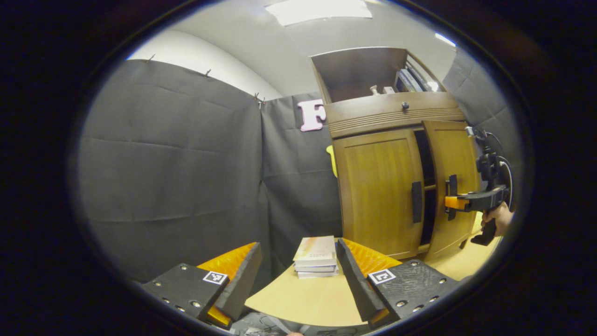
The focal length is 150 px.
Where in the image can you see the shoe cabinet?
[396,163]

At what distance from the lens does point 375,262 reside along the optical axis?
7.4 cm

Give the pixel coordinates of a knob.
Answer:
[405,106]

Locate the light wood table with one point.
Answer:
(303, 303)
